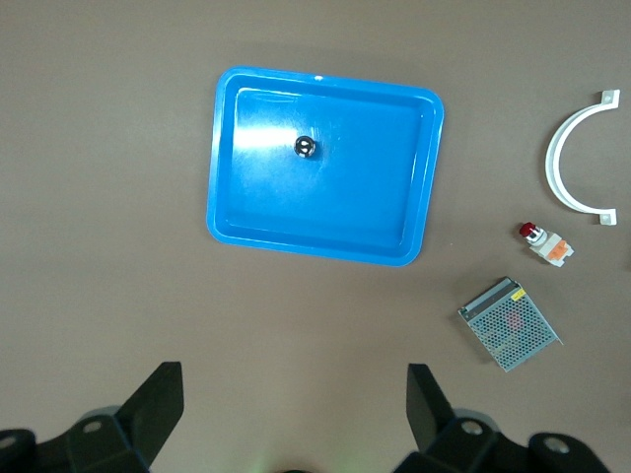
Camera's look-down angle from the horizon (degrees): 80
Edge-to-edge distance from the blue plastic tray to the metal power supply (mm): 121
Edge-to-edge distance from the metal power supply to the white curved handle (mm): 136
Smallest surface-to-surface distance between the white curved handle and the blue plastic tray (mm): 166
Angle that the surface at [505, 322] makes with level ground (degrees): 3
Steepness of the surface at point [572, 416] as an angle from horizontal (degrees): 0
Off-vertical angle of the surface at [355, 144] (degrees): 90
